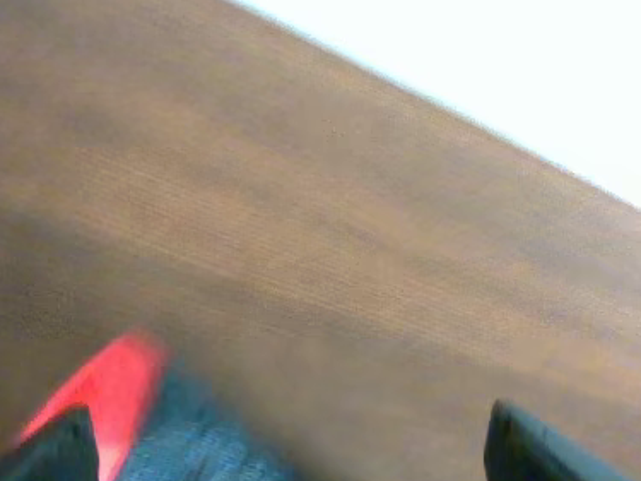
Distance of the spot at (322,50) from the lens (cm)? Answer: Approximately 30 centimeters
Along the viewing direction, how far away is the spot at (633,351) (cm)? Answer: Approximately 32 centimeters
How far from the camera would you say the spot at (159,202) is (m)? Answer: Approximately 0.22 meters
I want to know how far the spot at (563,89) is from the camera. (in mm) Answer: Approximately 313 millimeters
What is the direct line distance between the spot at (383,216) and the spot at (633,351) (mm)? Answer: Approximately 173 millimeters
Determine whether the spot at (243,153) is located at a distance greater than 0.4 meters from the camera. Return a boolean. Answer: False
